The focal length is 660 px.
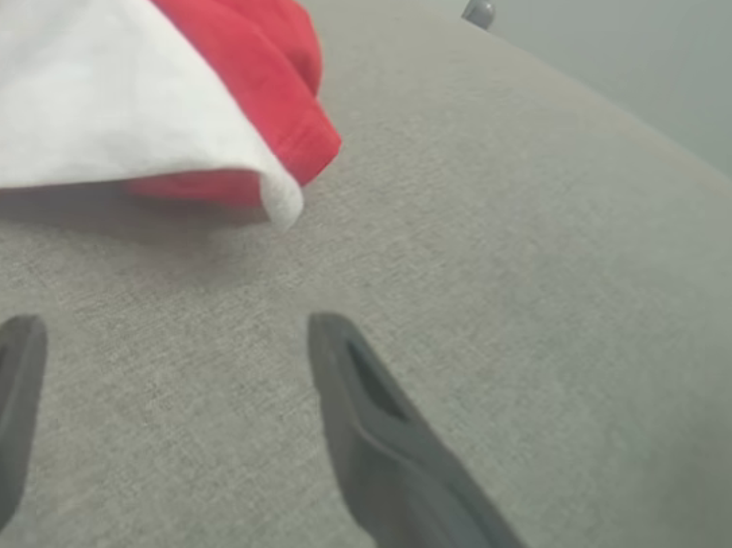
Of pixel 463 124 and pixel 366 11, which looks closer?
pixel 463 124

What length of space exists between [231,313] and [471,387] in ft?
0.274

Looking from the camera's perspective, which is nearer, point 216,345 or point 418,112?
point 216,345

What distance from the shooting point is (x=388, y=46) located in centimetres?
45.4

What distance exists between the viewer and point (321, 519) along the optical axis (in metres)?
0.163

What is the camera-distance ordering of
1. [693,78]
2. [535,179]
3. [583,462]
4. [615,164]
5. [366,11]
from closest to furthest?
[583,462] → [535,179] → [615,164] → [366,11] → [693,78]

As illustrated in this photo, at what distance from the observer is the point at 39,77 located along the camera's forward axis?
165 mm

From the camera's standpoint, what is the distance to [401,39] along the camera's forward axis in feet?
1.588

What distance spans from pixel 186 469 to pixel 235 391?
29 mm

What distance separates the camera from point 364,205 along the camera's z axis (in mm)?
277

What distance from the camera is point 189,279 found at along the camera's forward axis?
195 millimetres

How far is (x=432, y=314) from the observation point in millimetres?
247

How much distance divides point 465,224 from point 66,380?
0.650 ft

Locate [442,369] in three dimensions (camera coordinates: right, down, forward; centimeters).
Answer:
(2.4, 3.1, 22.8)

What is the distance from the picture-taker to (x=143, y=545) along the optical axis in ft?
0.438

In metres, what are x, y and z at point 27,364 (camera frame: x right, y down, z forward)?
(-0.049, 0.013, 0.088)

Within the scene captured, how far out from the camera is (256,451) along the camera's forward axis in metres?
0.165

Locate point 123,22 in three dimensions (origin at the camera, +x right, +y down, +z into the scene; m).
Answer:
(-0.066, -0.071, 0.175)

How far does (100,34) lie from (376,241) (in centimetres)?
12.9

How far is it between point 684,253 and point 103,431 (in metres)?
0.345

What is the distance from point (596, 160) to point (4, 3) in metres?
0.369

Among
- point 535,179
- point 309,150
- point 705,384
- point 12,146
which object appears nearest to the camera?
point 12,146
